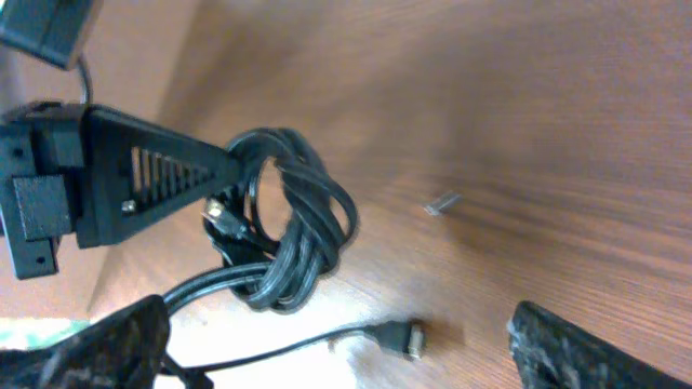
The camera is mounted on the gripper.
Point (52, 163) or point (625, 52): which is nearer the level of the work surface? It's point (625, 52).
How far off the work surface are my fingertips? I'd estimate 135 millimetres.
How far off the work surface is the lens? It's 208 millimetres up.
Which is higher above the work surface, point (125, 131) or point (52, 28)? Point (52, 28) is higher.
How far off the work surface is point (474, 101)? It's 0 millimetres up.
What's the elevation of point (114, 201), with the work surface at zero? Its height is 166 millimetres.
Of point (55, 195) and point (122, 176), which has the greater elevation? It's point (55, 195).
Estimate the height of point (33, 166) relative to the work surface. It's 201 millimetres up.
